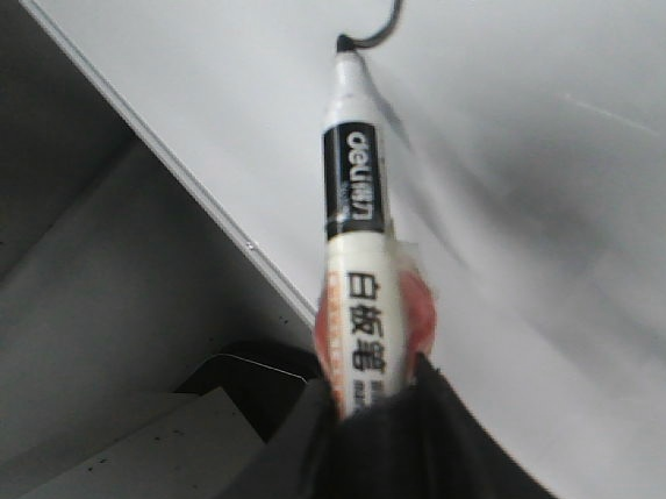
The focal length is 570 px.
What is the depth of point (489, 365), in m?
0.204
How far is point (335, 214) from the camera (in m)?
0.130
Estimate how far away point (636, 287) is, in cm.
14.0
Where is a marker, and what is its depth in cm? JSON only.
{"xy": [367, 330], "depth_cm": 11.7}
